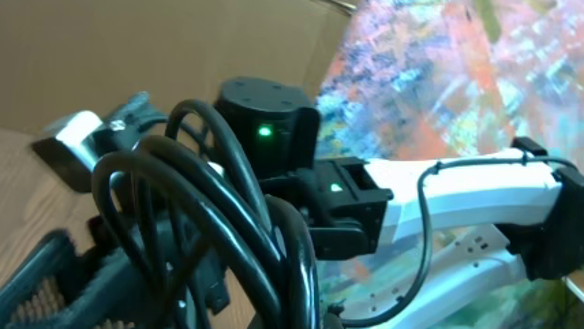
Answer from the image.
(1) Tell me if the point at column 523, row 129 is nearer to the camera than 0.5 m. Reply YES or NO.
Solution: NO
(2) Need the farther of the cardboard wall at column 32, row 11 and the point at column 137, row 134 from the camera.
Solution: The cardboard wall at column 32, row 11
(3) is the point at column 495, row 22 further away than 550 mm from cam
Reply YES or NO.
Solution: YES
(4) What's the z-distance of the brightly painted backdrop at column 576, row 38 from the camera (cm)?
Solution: 101.4 cm
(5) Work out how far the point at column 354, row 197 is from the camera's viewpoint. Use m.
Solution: 0.339 m
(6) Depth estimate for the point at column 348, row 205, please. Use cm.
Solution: 33.0 cm
